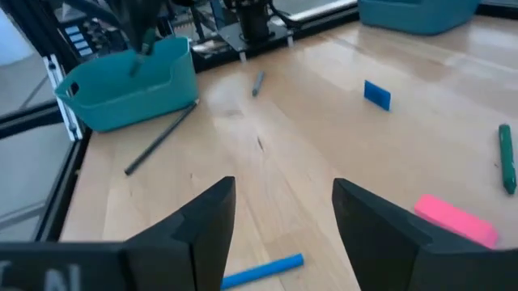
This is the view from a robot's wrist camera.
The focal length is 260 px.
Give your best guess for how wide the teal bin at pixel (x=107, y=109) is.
18.7 centimetres
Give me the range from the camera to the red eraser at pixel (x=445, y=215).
19.7 centimetres
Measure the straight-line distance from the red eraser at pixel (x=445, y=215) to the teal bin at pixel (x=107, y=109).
42.0 centimetres
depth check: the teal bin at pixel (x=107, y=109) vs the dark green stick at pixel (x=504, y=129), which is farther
the teal bin
